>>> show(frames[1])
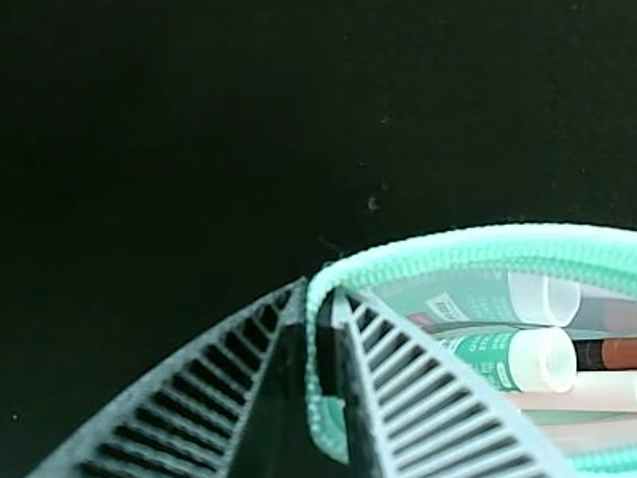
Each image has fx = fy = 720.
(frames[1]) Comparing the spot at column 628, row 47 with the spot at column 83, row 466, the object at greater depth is the spot at column 628, row 47.
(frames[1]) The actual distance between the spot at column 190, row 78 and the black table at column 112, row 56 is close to 1.1 in.
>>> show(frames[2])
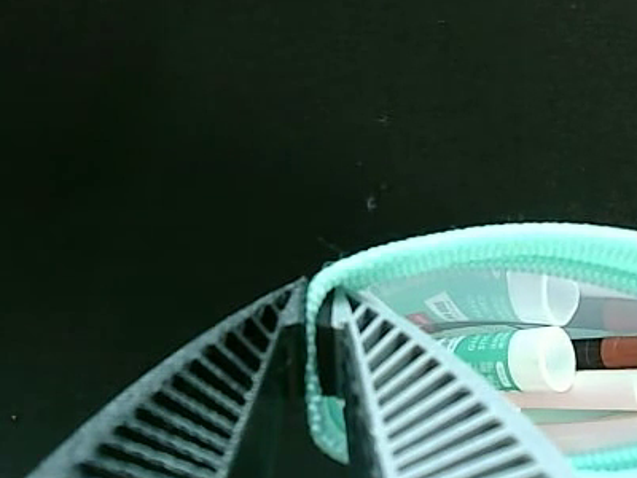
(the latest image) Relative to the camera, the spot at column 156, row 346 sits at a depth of 10.2 in.
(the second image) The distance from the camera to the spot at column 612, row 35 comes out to 10.8 in.
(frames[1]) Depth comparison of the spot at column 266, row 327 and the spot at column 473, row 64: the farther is the spot at column 473, row 64.
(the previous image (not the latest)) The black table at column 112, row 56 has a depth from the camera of 10.5 in.
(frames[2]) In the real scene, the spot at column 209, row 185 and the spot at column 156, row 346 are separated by 2.3 in, point to point.
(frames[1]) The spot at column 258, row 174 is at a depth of 10.5 in.
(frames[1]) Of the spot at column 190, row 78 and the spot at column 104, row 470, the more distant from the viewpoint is the spot at column 190, row 78.
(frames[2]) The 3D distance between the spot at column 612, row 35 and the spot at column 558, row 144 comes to 2.0 in.
